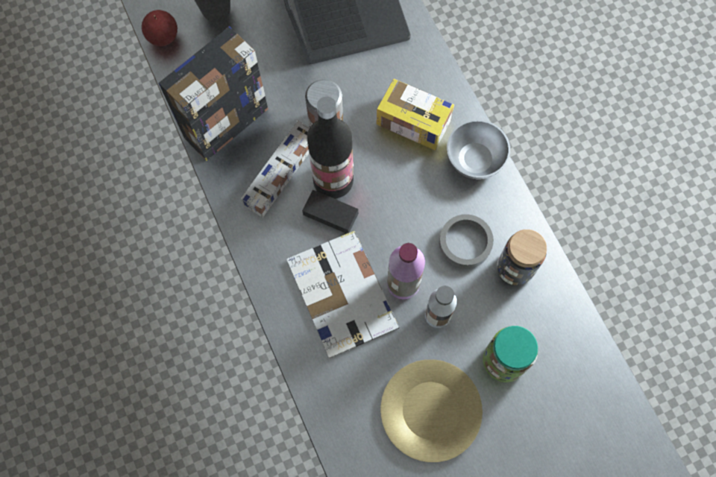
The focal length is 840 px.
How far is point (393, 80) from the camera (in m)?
1.584
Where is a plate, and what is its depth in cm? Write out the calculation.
Pixel: (431, 411)
Edges: (431, 359), (431, 461)
Span in the image = 461 - 359 = 102 px
Real span: about 17.1 cm
Distance from the camera = focal length * real span / span in the image = 840 * 17.1 / 102 = 140.8 cm
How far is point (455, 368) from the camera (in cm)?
146.0
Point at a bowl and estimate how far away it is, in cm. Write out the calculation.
Pixel: (478, 149)
Edges: (447, 149), (509, 149)
Span in the image = 509 - 447 = 62 px
Real span: about 11.5 cm
Distance from the camera = focal length * real span / span in the image = 840 * 11.5 / 62 = 155.8 cm
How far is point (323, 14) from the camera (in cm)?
169.1
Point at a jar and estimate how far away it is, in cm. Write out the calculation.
Pixel: (522, 256)
Edges: (505, 245), (538, 268)
Span in the image = sqrt((538 - 505)^2 + (268 - 245)^2) = 40 px
Real span: about 6.7 cm
Distance from the camera = focal length * real span / span in the image = 840 * 6.7 / 40 = 140.7 cm
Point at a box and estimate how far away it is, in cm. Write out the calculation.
Pixel: (277, 171)
Edges: (250, 209), (309, 128)
Span in the image = sqrt((309 - 250)^2 + (209 - 128)^2) = 100 px
Real span: about 19.2 cm
Distance from the camera = focal length * real span / span in the image = 840 * 19.2 / 100 = 161.3 cm
